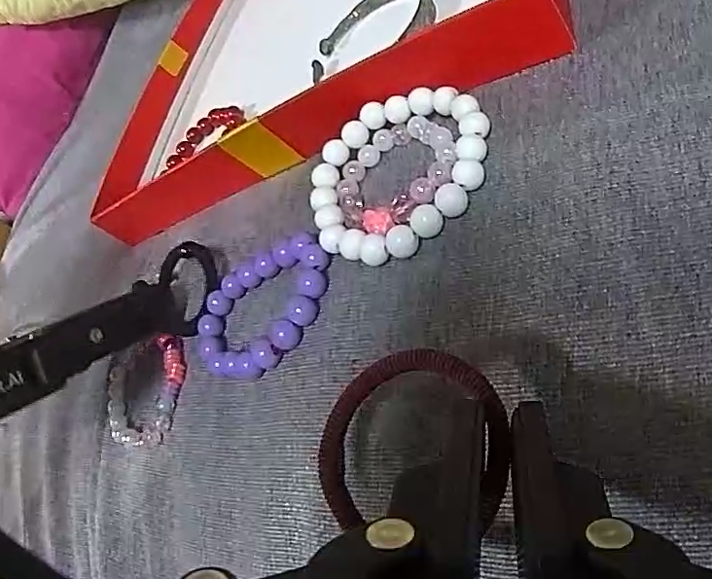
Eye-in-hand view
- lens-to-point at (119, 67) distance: 0.540 m.
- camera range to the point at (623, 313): 0.127 m.
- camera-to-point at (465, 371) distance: 0.129 m.
